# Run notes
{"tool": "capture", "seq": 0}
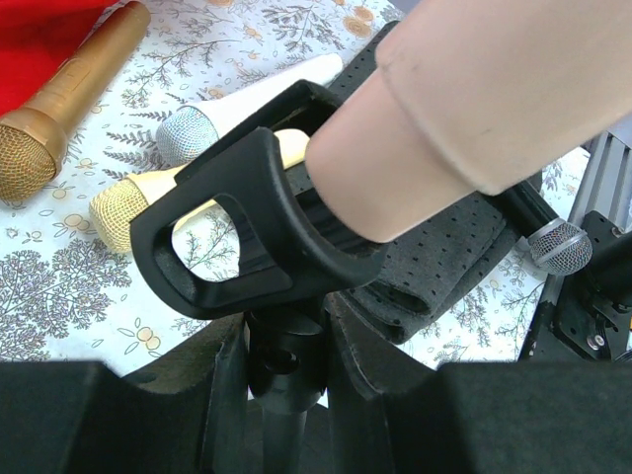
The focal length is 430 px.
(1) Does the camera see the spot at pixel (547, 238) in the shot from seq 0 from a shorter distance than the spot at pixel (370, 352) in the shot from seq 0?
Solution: No
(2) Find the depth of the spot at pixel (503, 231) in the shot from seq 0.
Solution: Around 0.421 m
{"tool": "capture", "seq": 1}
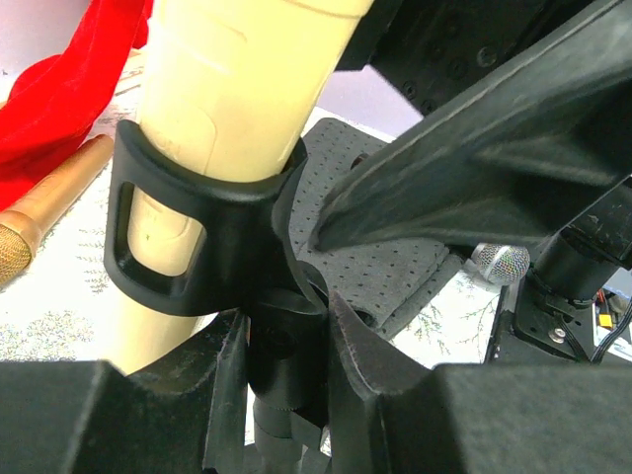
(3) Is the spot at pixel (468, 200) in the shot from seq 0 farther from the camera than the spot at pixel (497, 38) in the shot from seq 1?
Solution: Yes
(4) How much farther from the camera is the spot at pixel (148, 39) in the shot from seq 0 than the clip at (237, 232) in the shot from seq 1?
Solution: 0.310 m
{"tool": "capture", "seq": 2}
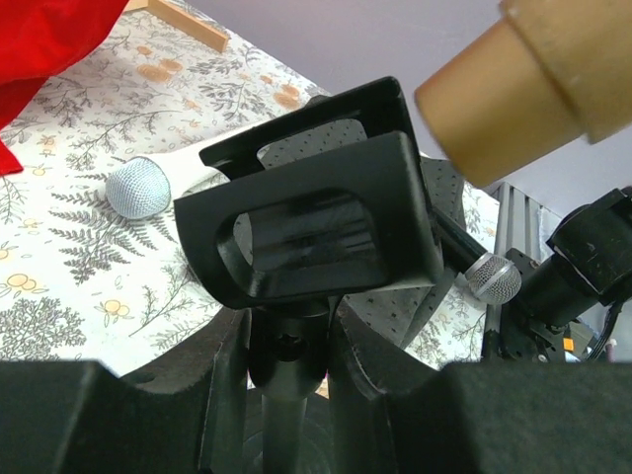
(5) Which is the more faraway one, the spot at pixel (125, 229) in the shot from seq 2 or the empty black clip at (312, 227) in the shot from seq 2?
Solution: The spot at pixel (125, 229) in the shot from seq 2
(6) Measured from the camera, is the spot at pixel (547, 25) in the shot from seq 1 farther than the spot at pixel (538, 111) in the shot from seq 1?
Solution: Yes
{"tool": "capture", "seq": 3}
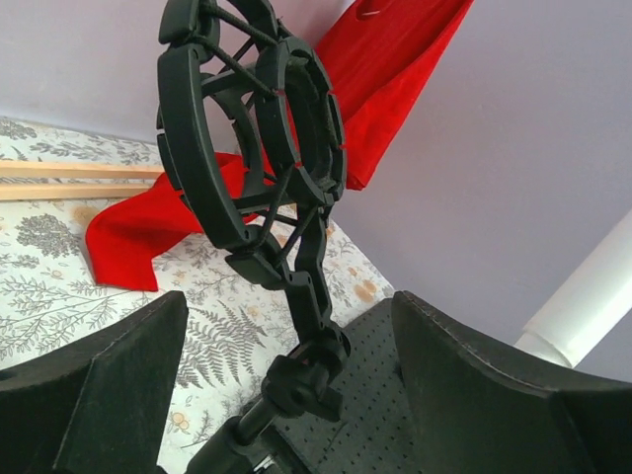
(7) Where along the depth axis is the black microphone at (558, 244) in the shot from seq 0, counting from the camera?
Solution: Around 0.396 m
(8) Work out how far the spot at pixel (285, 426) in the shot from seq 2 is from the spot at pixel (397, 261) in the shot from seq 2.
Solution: Around 0.074 m
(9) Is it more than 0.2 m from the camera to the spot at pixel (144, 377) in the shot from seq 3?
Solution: No
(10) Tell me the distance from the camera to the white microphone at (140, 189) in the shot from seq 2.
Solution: Around 0.305 m
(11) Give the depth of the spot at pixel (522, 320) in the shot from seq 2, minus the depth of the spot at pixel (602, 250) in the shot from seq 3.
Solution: 0.208 m
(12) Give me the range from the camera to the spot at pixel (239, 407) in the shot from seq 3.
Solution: Around 0.393 m
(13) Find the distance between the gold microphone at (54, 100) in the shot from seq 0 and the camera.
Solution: Around 0.282 m
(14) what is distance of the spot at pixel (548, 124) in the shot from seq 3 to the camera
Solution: Around 0.719 m
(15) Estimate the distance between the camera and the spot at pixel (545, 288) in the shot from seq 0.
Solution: Around 0.423 m
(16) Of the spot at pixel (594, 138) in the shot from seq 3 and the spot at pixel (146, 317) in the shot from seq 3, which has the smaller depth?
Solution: The spot at pixel (146, 317) in the shot from seq 3
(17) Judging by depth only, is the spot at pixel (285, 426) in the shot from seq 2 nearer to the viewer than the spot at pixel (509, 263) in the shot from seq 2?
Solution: Yes
